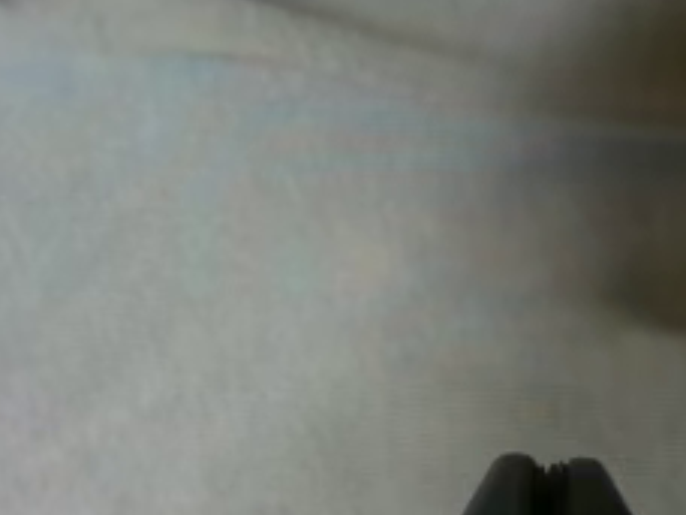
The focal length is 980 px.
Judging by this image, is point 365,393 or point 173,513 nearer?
point 365,393

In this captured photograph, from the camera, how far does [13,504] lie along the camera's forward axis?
0.175m

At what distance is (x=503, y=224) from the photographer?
0.123 m

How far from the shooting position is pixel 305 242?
138mm

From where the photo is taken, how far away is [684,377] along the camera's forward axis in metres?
0.118

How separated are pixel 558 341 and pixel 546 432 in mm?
13

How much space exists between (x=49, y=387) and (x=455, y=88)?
83mm

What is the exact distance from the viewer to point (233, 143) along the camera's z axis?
13.8 cm

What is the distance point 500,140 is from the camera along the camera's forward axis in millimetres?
120

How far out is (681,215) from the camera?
112 millimetres

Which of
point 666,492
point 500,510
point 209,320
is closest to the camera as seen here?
point 500,510

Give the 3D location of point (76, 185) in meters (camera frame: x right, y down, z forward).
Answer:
(-0.038, -0.011, 0.152)

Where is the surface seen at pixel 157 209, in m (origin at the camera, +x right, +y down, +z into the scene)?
(-0.025, -0.007, 0.147)

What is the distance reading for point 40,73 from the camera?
0.149m

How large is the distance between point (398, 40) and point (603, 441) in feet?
0.189

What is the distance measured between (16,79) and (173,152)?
0.027m

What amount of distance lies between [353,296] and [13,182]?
0.056 meters

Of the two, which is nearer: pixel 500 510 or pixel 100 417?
pixel 500 510

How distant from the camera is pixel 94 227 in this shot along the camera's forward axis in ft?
0.502

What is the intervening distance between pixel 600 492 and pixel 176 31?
8.6cm

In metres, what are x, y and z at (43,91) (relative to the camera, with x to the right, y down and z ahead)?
(-0.042, -0.024, 0.150)

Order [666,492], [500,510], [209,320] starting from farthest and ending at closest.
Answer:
[209,320] → [666,492] → [500,510]

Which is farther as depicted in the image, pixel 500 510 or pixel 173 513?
pixel 173 513
